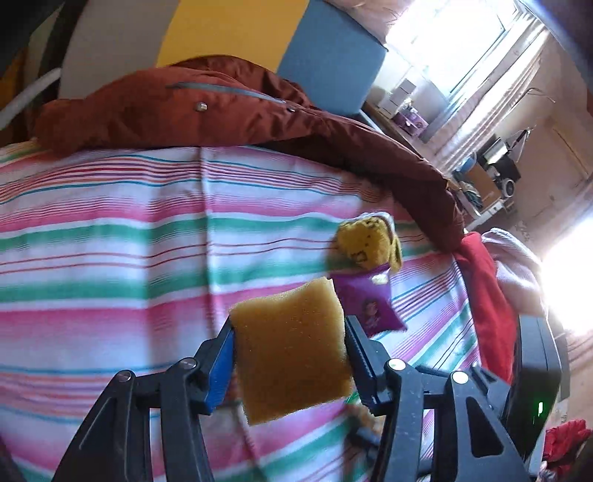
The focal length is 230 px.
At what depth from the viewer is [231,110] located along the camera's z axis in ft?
0.627

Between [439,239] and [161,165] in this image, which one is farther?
[439,239]

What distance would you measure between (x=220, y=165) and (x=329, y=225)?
0.129 meters

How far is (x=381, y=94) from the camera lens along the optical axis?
0.940m

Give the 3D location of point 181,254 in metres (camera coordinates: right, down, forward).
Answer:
(-0.077, -0.003, 0.148)

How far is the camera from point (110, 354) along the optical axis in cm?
9.5

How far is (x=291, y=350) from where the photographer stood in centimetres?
9.4

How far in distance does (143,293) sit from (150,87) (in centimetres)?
16.7

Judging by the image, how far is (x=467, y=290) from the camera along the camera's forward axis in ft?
1.049

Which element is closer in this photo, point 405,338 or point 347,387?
point 347,387

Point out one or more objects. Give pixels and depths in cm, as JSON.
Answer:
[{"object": "striped cloth", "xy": [111, 260], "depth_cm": 12.2}]

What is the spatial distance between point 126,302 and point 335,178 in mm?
282

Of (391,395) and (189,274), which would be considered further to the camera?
(189,274)

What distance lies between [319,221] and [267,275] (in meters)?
0.093

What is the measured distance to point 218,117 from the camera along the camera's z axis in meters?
0.186

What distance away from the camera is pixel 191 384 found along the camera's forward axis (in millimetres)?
65

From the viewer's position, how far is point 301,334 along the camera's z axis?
0.311ft

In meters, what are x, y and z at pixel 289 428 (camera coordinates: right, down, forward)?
(-0.001, 0.108, 0.118)
